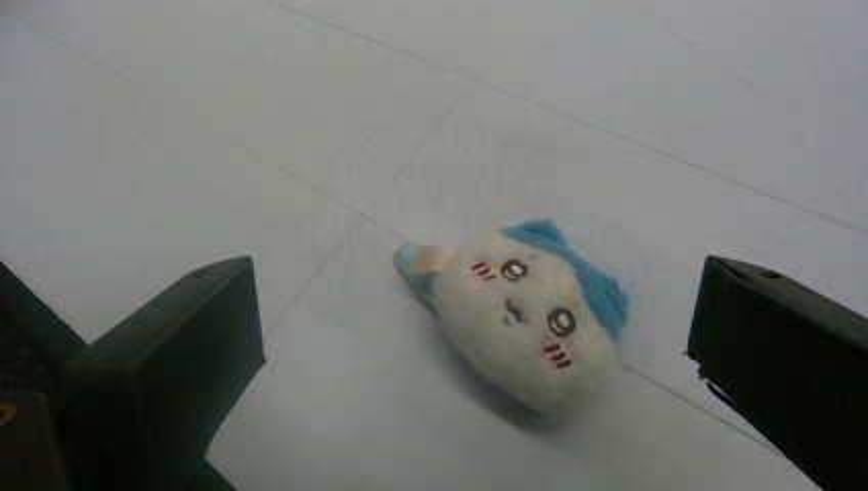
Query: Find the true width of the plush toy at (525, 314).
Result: 62 millimeters
